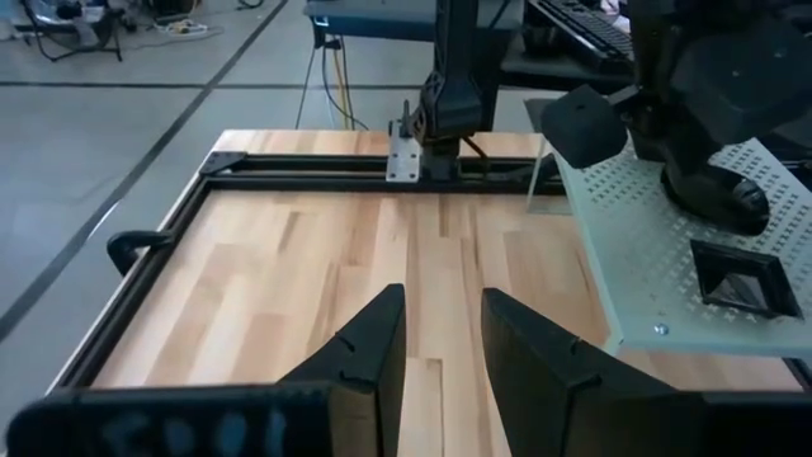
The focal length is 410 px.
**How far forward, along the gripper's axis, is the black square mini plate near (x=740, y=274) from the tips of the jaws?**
0.189m along the approach axis.

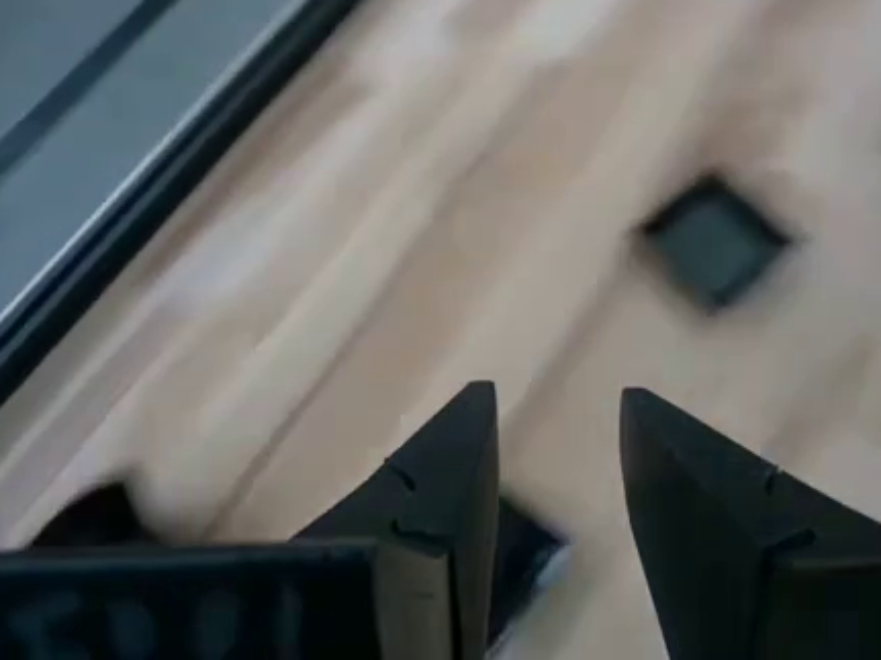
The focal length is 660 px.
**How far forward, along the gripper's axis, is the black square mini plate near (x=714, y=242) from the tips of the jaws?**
0.238m along the approach axis.

